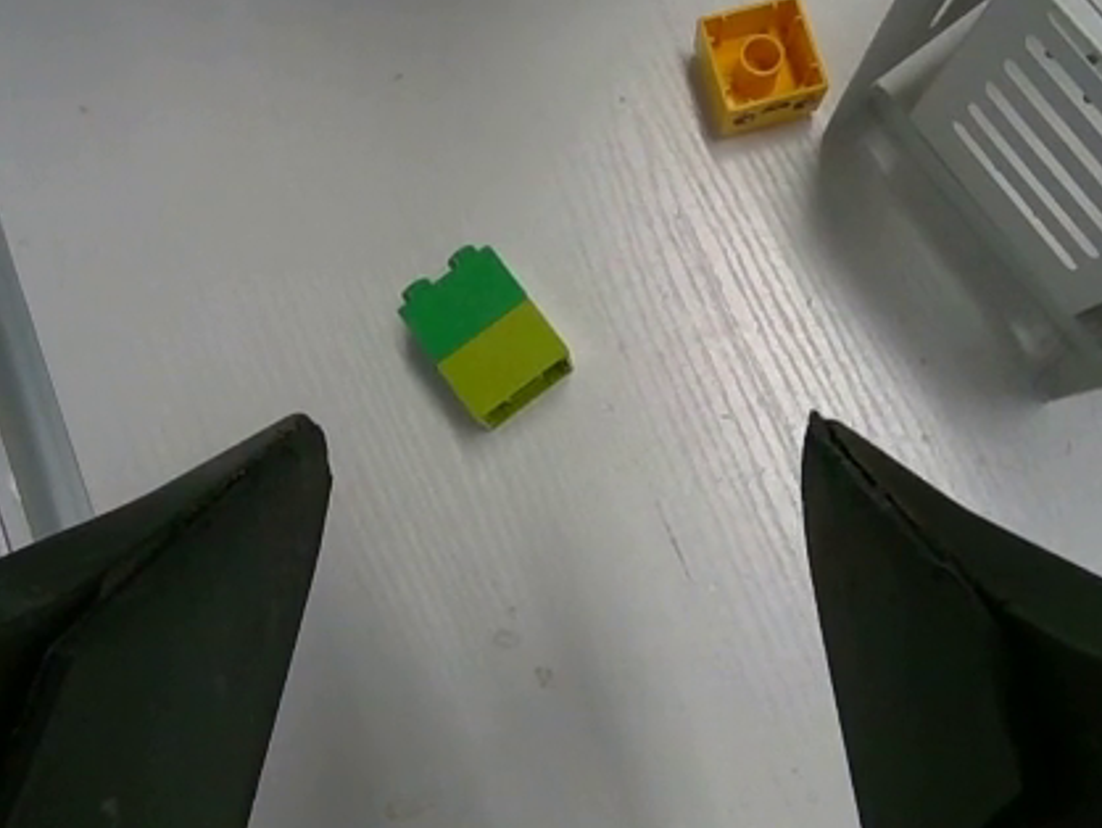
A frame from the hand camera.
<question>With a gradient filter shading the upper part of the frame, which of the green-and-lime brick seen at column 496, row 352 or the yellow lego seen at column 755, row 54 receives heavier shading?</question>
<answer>the yellow lego</answer>
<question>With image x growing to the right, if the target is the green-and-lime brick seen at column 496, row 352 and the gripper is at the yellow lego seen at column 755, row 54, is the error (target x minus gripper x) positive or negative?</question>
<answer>negative</answer>
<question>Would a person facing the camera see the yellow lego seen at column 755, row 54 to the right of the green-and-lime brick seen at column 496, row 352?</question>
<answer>no</answer>
